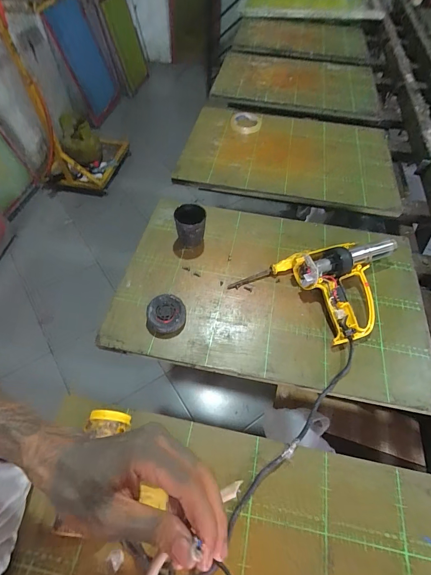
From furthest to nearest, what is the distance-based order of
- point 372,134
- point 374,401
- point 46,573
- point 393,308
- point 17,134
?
1. point 17,134
2. point 372,134
3. point 393,308
4. point 374,401
5. point 46,573

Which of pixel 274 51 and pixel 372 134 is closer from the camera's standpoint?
pixel 372 134

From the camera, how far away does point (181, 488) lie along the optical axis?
21.3cm

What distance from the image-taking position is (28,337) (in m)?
1.627

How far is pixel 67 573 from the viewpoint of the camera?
14.51 inches

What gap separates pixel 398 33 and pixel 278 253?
5.549ft

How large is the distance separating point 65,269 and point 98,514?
5.939 feet

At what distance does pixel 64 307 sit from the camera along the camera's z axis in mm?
1748

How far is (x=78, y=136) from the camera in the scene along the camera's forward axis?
77.10 inches

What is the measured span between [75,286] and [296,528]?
1700 mm

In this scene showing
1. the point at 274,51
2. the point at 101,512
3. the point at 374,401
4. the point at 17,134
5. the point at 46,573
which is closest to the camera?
the point at 101,512

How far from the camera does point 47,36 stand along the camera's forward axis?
5.895 feet

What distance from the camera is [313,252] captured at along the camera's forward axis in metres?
0.639

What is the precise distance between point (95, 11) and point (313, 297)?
239.3 cm

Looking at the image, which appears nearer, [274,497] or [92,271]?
[274,497]

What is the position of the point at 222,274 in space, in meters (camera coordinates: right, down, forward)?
(0.015, -0.027, 0.631)

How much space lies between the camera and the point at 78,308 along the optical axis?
5.711 feet

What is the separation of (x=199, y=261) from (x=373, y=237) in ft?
1.294

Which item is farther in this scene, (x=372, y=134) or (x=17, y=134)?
(x=17, y=134)

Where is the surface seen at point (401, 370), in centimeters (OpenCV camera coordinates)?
(32.4, 14.5, 52.8)

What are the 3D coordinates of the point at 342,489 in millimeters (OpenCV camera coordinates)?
(178, 282, 423)

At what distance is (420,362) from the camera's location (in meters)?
0.535

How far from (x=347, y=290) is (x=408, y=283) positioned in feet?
0.463
